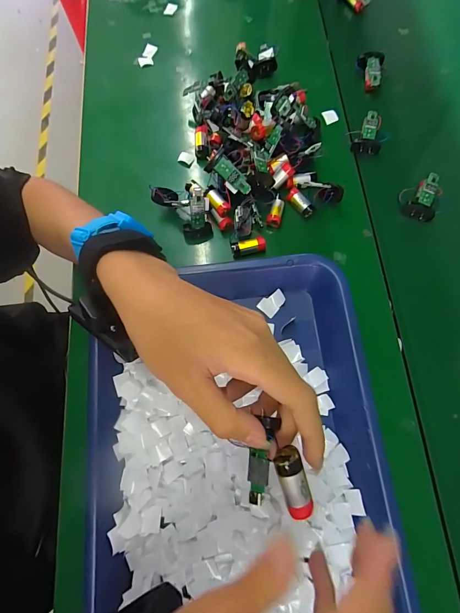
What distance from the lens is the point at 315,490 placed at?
28.7 centimetres

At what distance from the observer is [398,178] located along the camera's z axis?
16.46 inches

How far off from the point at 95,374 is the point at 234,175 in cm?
24.1

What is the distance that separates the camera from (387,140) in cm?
39.0

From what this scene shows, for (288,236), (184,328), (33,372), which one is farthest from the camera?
(288,236)

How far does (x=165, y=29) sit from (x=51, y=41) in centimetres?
166.1

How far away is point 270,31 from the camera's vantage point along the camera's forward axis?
482mm

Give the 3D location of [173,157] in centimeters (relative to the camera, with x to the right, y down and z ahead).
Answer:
(-7.0, -18.7, 40.6)

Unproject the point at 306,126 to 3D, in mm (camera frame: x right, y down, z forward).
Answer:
(93, -217, 393)

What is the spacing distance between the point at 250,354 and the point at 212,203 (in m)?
0.231

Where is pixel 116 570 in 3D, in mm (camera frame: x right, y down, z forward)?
(-92, 214, 264)

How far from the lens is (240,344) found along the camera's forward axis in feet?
0.566

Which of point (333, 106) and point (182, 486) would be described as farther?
point (333, 106)

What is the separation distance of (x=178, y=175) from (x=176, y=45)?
0.205m

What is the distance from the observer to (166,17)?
47.8 centimetres

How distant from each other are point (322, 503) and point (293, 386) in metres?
0.175

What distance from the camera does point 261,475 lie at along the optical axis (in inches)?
7.91

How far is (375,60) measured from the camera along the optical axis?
41.9cm

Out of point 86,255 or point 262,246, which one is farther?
point 262,246

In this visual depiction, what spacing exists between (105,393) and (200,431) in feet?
0.316

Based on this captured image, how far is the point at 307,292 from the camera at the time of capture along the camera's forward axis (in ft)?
1.108

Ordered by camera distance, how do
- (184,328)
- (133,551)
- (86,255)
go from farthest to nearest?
(133,551) → (86,255) → (184,328)

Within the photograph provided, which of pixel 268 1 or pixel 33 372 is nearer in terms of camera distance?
pixel 33 372
